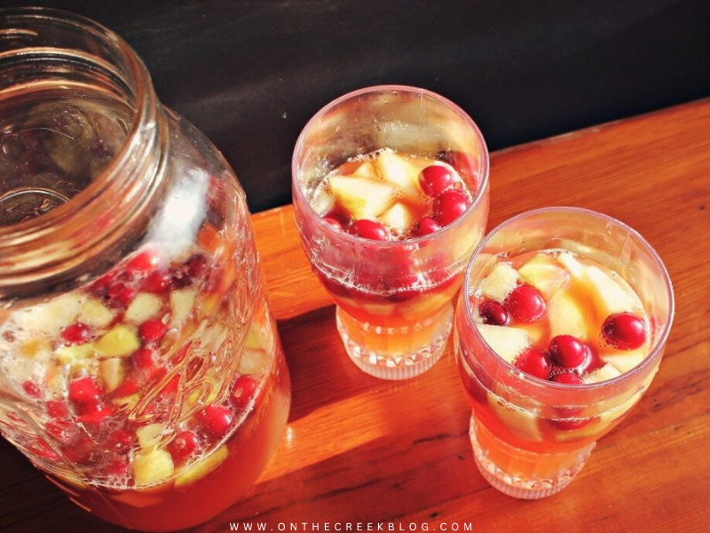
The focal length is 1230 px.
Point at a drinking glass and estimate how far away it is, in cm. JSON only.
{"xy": [404, 269], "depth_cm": 50.8}
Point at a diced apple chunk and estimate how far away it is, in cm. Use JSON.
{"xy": [362, 196], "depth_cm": 54.1}
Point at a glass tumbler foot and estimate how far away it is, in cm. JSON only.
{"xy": [524, 465], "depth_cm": 52.6}
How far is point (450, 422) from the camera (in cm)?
55.2
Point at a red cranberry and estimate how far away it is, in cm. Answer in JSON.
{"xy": [525, 303], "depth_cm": 49.6}
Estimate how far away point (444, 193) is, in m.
0.537
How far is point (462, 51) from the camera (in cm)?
66.5
